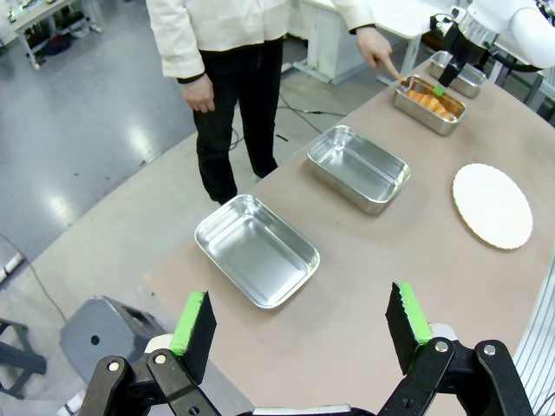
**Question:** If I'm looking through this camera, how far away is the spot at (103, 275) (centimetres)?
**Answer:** It's about 145.4 cm away.

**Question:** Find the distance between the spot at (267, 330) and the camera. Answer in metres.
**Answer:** 0.462 m.

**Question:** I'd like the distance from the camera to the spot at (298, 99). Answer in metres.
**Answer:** 2.136 m from the camera.

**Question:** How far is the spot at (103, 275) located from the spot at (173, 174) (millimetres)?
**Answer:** Roughly 712 mm.

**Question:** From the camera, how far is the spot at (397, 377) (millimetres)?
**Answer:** Around 417 mm.

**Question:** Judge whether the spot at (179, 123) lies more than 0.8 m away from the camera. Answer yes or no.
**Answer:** yes

